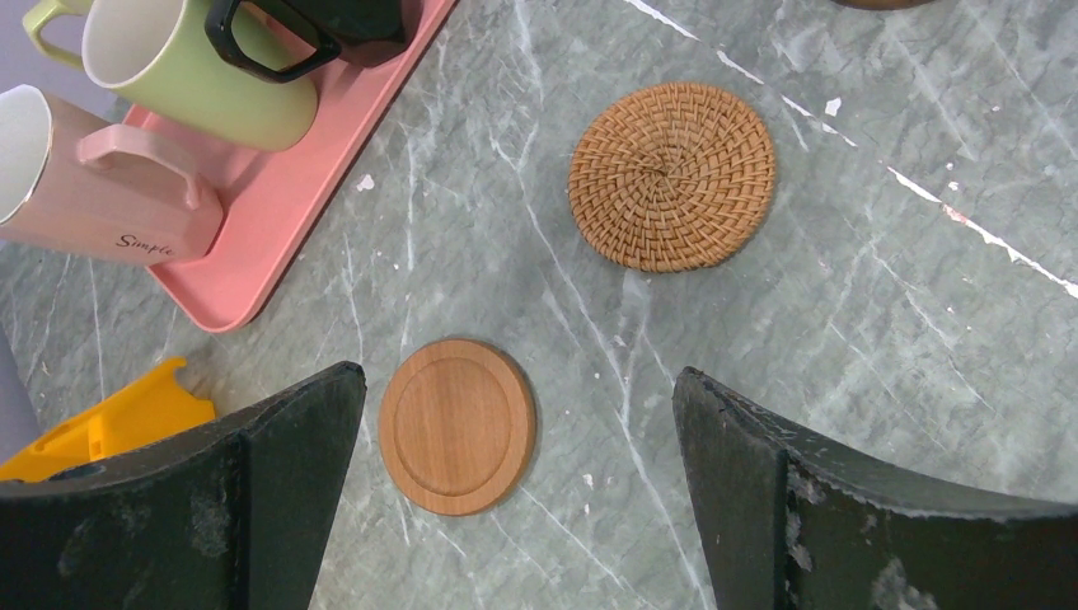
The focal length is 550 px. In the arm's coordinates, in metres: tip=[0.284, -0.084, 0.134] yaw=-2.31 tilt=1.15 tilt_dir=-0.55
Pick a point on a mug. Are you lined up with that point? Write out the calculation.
Mug: pixel (106, 196)
Where the gripper would land if it went straight down: (622, 399)
Error right in the picture ≈ -0.264 m
Error up in the picture ≈ 0.107 m
Picture right, in the arm's axes = (cos(yaw), sin(yaw)) = (cos(-2.31), sin(-2.31)) = (-0.674, -0.739)
Picture up, in the arm's axes = (-sin(yaw), cos(yaw)) = (0.739, -0.674)
Move = error right · picture right + error up · picture up = -0.264 · (-0.674, -0.739) + 0.107 · (0.739, -0.674) = (0.257, 0.123) m
Goal = tip + move = (0.284, -0.084) + (0.257, 0.123) = (0.541, 0.039) m
Length of the move = √(0.257² + 0.123²) = 0.285 m
Lined up (within 0.02 m)? 0.285 ≥ 0.02, so no
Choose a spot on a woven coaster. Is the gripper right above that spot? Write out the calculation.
Woven coaster: pixel (671, 172)
Where the gripper would land if it went straight down: (622, 399)
Error right in the picture ≈ 0.029 m
Error up in the picture ≈ 0.108 m
Picture right, in the arm's axes = (cos(yaw), sin(yaw)) = (cos(-2.31), sin(-2.31)) = (-0.674, -0.739)
Picture up, in the arm's axes = (-sin(yaw), cos(yaw)) = (0.739, -0.674)
Move = error right · picture right + error up · picture up = 0.029 · (-0.674, -0.739) + 0.108 · (0.739, -0.674) = (0.060, -0.094) m
Goal = tip + move = (0.284, -0.084) + (0.060, -0.094) = (0.344, -0.178) m
Length of the move = √(0.060² + (-0.094)²) = 0.112 m
Lined up (within 0.02 m)? 0.112 ≥ 0.02, so no
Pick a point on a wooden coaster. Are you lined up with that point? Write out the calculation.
Wooden coaster: pixel (458, 412)
Where the gripper would land if it went straight down: (622, 399)
Error right in the picture ≈ -0.085 m
Error up in the picture ≈ -0.006 m
Picture right, in the arm's axes = (cos(yaw), sin(yaw)) = (cos(-2.31), sin(-2.31)) = (-0.674, -0.739)
Picture up, in the arm's axes = (-sin(yaw), cos(yaw)) = (0.739, -0.674)
Move = error right · picture right + error up · picture up = -0.085 · (-0.674, -0.739) + (-0.006) · (0.739, -0.674) = (0.053, 0.067) m
Goal = tip + move = (0.284, -0.084) + (0.053, 0.067) = (0.337, -0.017) m
Length of the move = √(0.053² + 0.067²) = 0.085 m
Lined up (within 0.02 m)? 0.085 ≥ 0.02, so no
